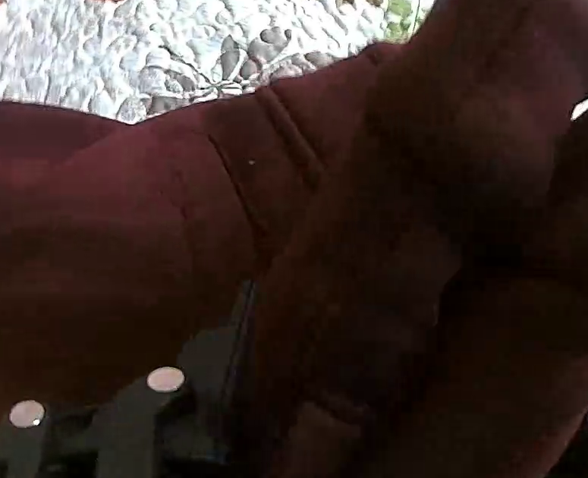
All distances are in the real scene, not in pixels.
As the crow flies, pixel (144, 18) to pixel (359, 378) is 12.5 inches.
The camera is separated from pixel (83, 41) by 11.4 inches.
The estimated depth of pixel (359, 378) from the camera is 3.3 inches.
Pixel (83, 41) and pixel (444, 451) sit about 13.0 inches from each other.
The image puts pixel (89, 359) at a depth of 5.3 inches.
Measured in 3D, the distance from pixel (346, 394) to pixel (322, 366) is 0.3 inches.
